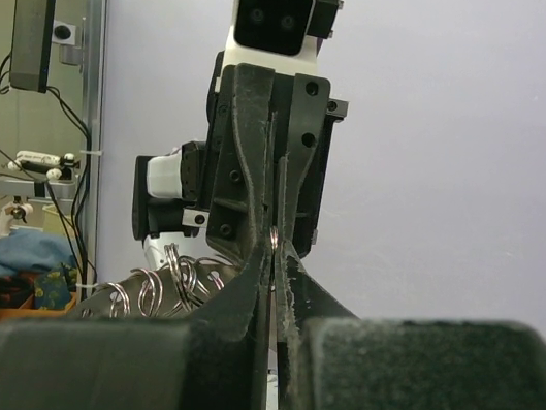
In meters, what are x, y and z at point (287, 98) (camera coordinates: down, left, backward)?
(-0.057, -0.008, -0.216)

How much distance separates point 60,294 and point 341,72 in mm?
724

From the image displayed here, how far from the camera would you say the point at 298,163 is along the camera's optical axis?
196 mm

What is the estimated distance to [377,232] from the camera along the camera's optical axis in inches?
31.33

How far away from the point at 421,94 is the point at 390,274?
354mm

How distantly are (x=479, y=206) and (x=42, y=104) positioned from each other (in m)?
2.32

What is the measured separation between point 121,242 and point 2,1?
6.927 ft

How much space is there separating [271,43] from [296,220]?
103mm

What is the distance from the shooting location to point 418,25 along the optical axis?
71.0cm

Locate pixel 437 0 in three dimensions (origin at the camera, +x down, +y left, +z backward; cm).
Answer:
(-36.3, -29.1, -70.1)

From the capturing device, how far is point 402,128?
75.1 cm

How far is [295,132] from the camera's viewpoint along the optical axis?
207mm

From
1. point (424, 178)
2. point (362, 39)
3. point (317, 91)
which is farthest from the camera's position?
point (424, 178)

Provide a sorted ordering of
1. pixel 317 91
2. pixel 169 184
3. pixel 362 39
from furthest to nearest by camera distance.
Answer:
pixel 362 39 > pixel 169 184 > pixel 317 91

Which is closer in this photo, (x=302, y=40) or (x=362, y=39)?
(x=302, y=40)

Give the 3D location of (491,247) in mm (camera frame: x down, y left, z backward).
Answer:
(85, -440, -804)

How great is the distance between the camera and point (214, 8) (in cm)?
70.1

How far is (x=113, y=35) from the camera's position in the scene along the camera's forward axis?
2.328 ft

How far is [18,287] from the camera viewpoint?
0.83 metres

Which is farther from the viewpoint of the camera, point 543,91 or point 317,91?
point 543,91

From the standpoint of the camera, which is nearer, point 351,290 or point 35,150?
point 351,290

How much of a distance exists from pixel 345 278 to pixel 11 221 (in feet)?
3.43

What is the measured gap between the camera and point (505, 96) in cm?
73.8
